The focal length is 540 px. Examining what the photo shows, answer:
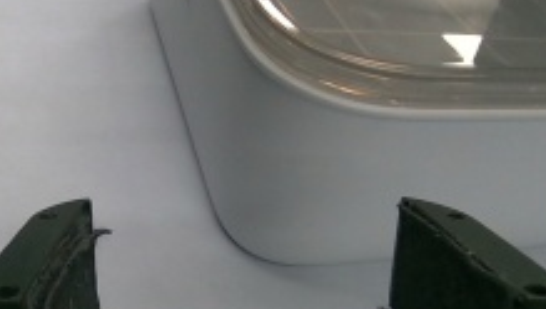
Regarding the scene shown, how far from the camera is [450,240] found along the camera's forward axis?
91 millimetres

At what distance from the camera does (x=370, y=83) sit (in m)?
0.156

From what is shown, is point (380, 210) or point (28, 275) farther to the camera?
point (380, 210)

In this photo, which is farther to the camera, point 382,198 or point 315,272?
point 315,272

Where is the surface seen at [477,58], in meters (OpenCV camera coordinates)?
(0.085, -0.040, 0.250)

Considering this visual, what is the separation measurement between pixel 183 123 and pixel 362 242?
103mm

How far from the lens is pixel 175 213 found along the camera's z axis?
21.0 cm

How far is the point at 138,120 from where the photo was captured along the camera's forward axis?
247 mm

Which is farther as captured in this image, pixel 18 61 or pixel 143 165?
pixel 18 61

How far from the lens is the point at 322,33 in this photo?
0.230 meters

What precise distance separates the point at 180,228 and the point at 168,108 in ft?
0.252

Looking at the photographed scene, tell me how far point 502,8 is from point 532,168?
132 mm

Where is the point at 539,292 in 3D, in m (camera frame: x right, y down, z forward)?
(0.036, 0.019, 0.078)

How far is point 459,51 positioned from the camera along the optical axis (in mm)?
253

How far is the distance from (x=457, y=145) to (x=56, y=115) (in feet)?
0.545

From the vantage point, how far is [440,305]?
3.60 inches

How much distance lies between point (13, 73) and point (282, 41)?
0.519 feet

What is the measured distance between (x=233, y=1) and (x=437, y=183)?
0.087m

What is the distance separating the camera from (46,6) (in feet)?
1.009

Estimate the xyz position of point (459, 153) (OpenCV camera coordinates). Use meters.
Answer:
(0.056, 0.000, 0.175)

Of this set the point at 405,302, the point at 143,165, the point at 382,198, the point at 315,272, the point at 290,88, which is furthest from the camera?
the point at 143,165

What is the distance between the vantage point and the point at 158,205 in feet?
0.688

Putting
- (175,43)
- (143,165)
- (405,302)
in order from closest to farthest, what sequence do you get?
(405,302)
(143,165)
(175,43)
